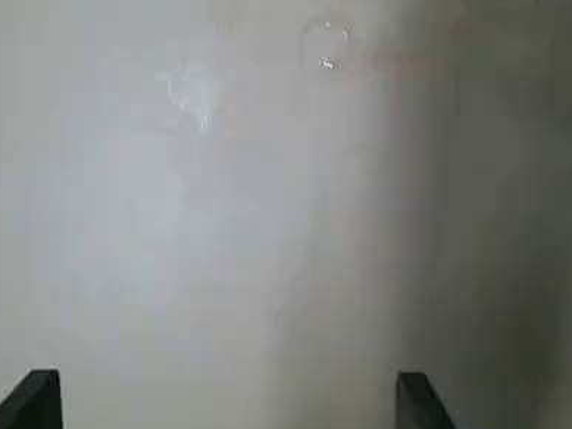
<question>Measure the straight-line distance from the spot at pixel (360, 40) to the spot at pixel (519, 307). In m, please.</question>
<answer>Roughly 0.330 m in a straight line.</answer>
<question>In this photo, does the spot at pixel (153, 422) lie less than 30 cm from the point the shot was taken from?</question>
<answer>No</answer>
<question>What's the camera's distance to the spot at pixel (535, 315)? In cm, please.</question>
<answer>The camera is 62.5 cm from the spot at pixel (535, 315).</answer>
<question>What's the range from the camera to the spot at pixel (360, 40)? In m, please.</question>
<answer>About 0.548 m.</answer>
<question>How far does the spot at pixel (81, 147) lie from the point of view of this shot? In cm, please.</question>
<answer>About 58.2 cm from the camera.</answer>
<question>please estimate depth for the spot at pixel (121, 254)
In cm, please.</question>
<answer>Approximately 61.4 cm.</answer>
